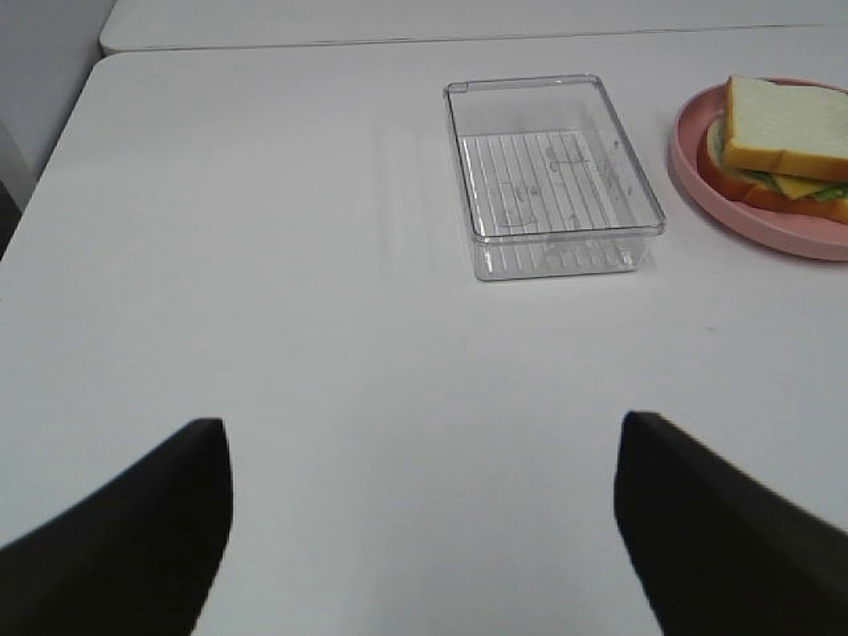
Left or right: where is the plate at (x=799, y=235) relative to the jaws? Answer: right
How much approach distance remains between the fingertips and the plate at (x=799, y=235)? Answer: 34.9 centimeters
